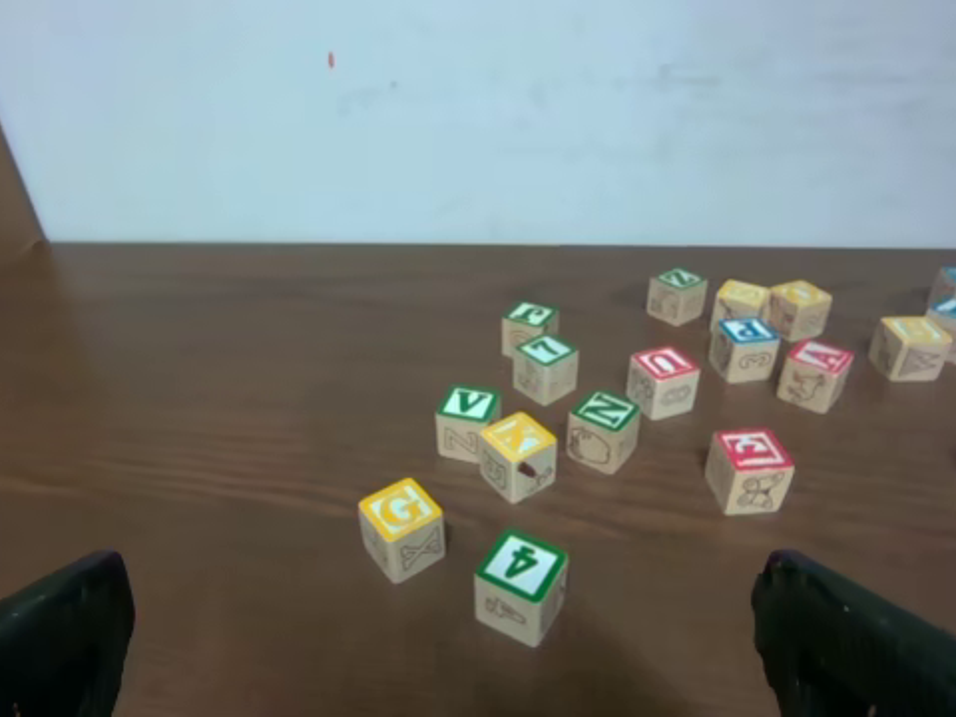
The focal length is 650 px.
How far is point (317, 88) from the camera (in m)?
0.570
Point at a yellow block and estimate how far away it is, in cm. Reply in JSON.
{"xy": [399, 508], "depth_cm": 29.9}
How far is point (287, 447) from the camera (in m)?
0.388
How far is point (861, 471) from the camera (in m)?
0.343
